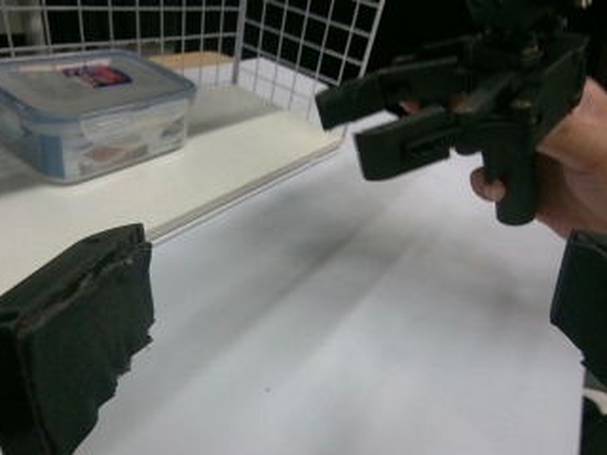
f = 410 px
How far is the container @ (80,109) located from the point at (439,118) (cm)? Leave out the unit. 20.7
Depth check: is the container @ (80,109) in front of the point at (397,429) from the camera's point of view? No.
the depth at the point at (54,116) (cm)? Leave out the unit. 23.7
From the camera's point of view, which is nearer: the point at (439,118) or the point at (463,275)? point at (439,118)
Range to the point at (399,327) (cm)? Leave out the unit. 25.3
Say the depth of the point at (143,385). In cm, please. Leave out the unit. 18.9
Say the depth of the point at (315,378). In cm, please. Leave out the unit. 21.2
